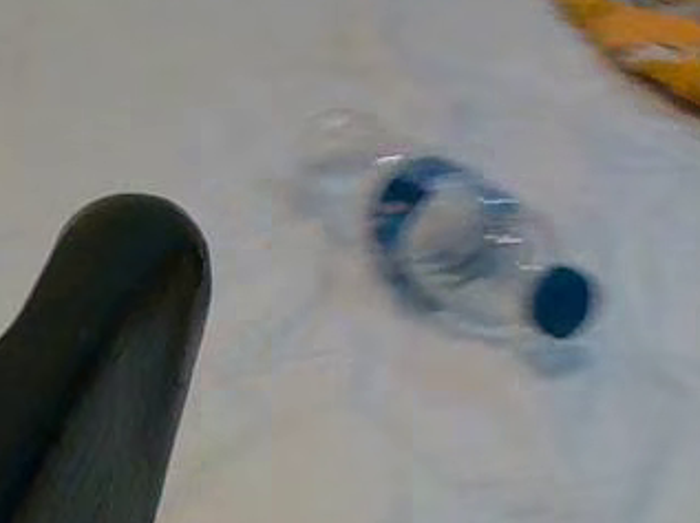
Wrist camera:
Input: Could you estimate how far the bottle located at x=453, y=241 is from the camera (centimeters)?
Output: 40.4 cm.
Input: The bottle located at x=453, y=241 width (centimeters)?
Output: 6.5 cm.
